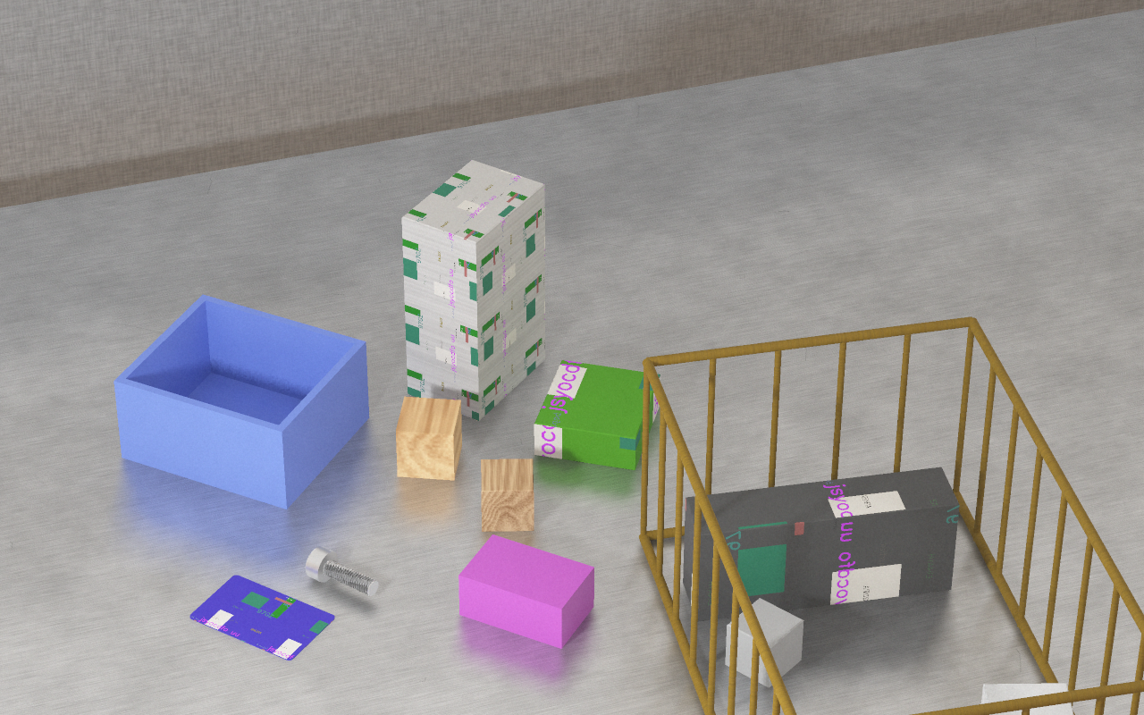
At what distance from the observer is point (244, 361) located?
7.595 ft

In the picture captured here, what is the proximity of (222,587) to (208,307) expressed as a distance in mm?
258

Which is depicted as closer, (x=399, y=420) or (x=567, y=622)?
(x=567, y=622)

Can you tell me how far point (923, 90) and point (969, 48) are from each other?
0.285ft

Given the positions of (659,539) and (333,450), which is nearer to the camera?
(659,539)

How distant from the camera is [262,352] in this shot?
2.30 metres

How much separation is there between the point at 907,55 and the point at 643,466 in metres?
0.73

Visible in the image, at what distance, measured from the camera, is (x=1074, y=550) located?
2173mm

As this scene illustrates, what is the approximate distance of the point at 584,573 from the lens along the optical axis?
6.876ft

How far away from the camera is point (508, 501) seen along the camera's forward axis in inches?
85.51

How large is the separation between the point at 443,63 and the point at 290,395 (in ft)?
1.69

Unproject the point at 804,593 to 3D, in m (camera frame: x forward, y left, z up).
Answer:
(2.112, -0.159, -0.161)

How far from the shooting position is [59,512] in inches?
86.77

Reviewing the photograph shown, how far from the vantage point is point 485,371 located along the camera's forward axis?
7.468 ft

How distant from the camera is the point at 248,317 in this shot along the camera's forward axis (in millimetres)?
2288

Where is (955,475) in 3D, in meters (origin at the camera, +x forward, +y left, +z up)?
(2.205, -0.274, -0.084)

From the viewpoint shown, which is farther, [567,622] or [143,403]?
[143,403]

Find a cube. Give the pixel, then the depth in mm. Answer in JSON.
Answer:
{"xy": [429, 438], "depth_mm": 2215}
